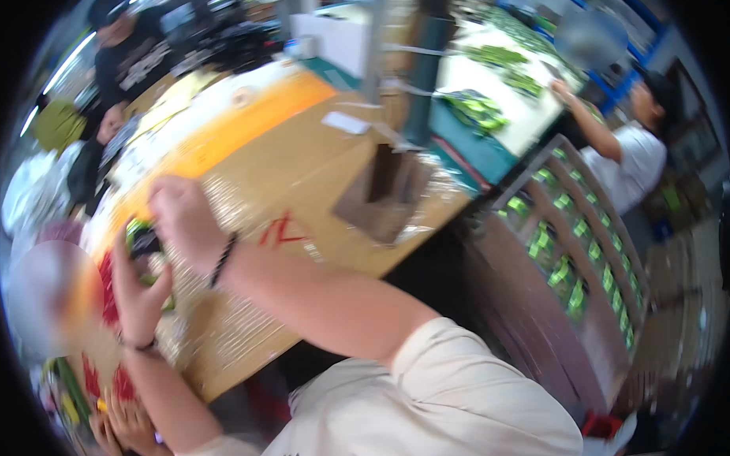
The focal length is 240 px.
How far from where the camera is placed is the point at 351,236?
0.327 metres

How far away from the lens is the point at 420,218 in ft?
1.142

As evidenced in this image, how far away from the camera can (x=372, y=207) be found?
330mm

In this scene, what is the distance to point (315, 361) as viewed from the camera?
0.526 metres

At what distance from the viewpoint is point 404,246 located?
33.1 cm

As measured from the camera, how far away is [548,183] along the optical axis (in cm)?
41.2

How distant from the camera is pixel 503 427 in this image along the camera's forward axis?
0.391 feet

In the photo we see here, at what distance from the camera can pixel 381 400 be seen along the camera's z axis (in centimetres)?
24.2

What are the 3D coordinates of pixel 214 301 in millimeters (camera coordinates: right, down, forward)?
(-210, 99, 278)

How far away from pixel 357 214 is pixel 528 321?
45.3 centimetres

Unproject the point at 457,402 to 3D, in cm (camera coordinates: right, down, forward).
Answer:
(8.6, 16.2, 17.1)

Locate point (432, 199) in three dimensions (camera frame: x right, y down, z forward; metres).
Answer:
(0.104, -0.044, 0.361)

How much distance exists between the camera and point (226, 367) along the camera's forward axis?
0.834 ft
